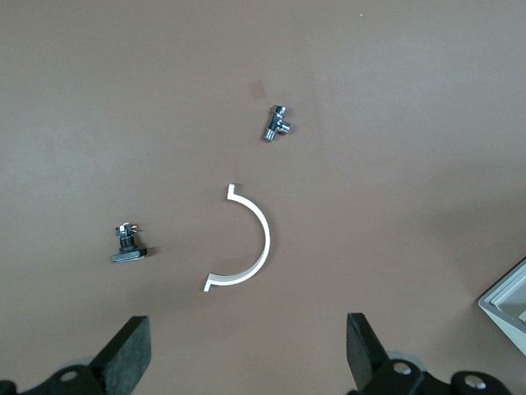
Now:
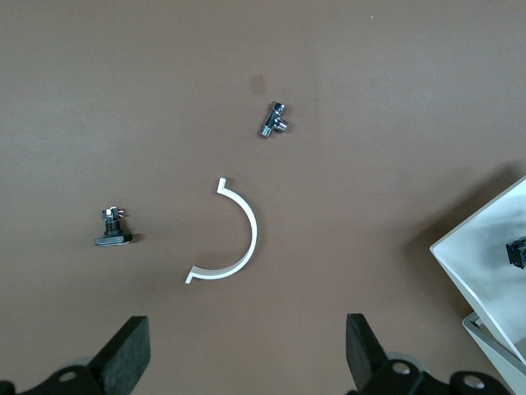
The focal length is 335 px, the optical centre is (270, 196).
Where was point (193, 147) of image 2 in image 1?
[199, 157]
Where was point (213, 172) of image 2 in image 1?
[221, 180]
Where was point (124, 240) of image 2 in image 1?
[140, 254]
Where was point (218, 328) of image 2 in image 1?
[240, 332]
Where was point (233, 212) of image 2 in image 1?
[244, 217]
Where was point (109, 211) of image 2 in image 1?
[123, 228]
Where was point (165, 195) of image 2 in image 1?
[176, 206]
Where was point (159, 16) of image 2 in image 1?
[155, 33]
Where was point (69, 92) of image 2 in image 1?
[73, 115]
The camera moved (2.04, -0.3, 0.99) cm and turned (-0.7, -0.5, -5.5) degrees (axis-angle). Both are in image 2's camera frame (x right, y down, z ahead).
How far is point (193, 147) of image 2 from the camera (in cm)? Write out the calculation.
Match in image 1: (199, 157)
Lens distortion: small
Corrected for the turn = (199, 157) rotated by (0.7, 0.5, 5.5) degrees = (206, 146)
Shift in x = 206 - 193 = 13 px
Pixels from centre = 206 - 270 = -64 px
Depth = (focal length · move right - pixels from centre · move ahead) / shift = (335 · 2.04 - (-64) · 0.99) / 13 = (683.4 - (-63.36)) / 13 = 746.76 / 13 = 57.4 cm
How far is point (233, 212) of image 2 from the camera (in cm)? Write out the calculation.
Match in image 1: (244, 217)
Lens distortion: small
Corrected for the turn = (244, 217) rotated by (0.7, 0.5, 5.5) degrees = (245, 210)
Shift in x = 245 - 233 = 12 px
Pixels from centre = 245 - 270 = -25 px
Depth = (focal length · move right - pixels from centre · move ahead) / shift = (335 · 2.04 - (-25) · 0.99) / 12 = (683.4 - (-24.75)) / 12 = 708.15 / 12 = 59.0 cm
